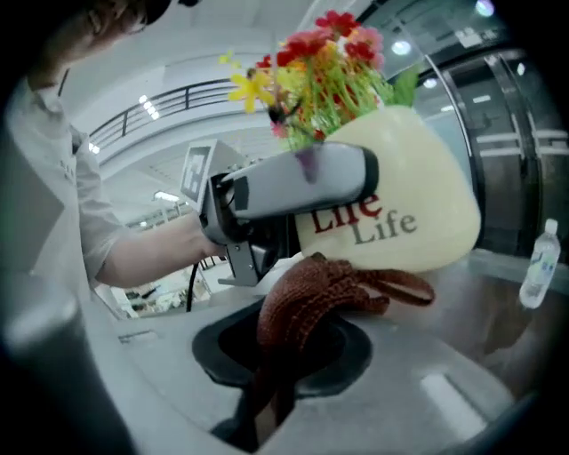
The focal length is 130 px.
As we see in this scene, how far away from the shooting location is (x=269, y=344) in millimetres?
70

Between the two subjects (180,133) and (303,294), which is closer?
(303,294)

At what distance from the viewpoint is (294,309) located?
7.1cm

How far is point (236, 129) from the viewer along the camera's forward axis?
5.404ft

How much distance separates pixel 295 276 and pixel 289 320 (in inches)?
1.07

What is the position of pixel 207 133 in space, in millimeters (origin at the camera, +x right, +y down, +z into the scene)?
(-1118, -1374, 1534)

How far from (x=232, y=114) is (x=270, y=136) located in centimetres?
105.1

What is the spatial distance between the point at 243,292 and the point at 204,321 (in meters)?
0.572

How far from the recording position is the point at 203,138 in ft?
5.049

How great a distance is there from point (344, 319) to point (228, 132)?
7.729 ft

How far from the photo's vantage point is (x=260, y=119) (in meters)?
1.725

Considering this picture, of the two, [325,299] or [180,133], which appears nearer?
[325,299]

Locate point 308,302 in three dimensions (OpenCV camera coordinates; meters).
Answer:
(0.013, 0.042, 0.071)

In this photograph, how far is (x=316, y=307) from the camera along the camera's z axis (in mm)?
70

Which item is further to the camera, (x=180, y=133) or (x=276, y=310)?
(x=180, y=133)

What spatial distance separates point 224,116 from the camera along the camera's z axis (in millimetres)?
1555

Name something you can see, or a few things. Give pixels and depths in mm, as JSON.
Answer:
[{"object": "brown cloth", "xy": [315, 293], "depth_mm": 72}]

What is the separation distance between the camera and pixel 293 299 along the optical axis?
0.071 metres
